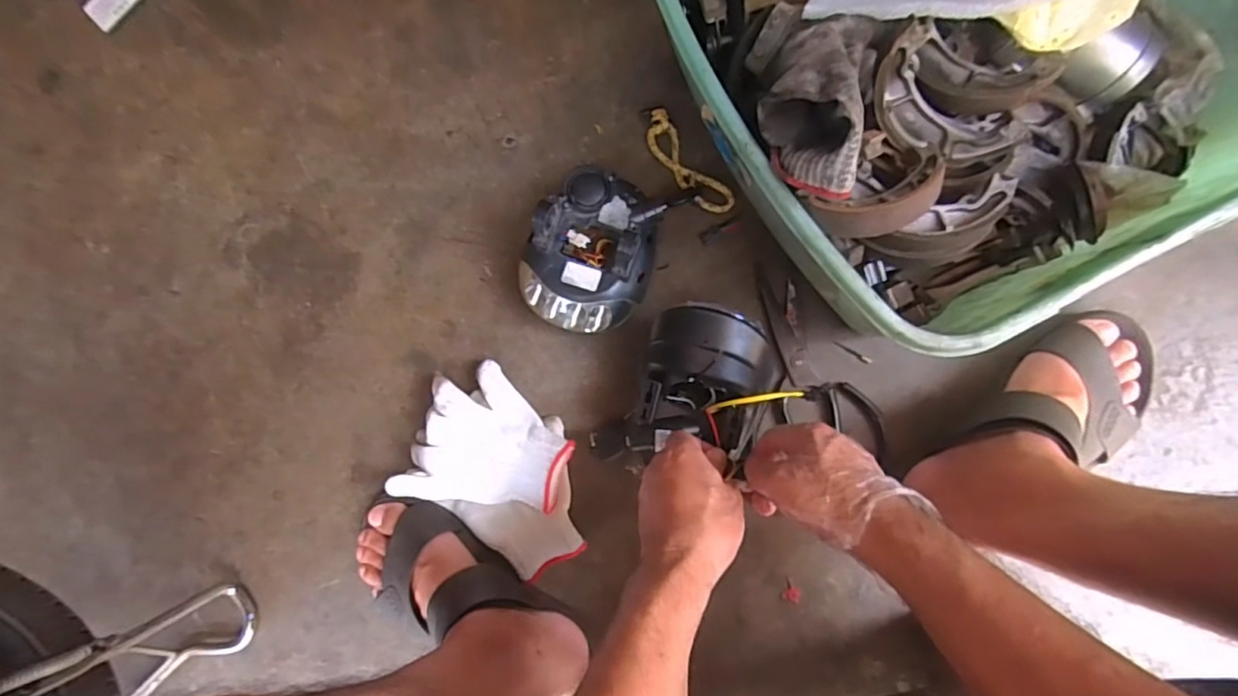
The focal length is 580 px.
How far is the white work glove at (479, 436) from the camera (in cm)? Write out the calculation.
Edges: (412, 447), (574, 447)
True size: about 15.1 cm
Apparent size = 574 - 412 = 162 px
Distance = focal length * true size / apparent size = 580 * 15.1 / 162 = 54.1 cm
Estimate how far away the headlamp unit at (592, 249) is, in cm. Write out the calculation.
Edges: (613, 173), (567, 330)
True size: about 14.9 cm
Apparent size = sqrt((613 - 567)^2 + (330 - 173)^2) = 164 px
Distance = focal length * true size / apparent size = 580 * 14.9 / 164 = 52.7 cm
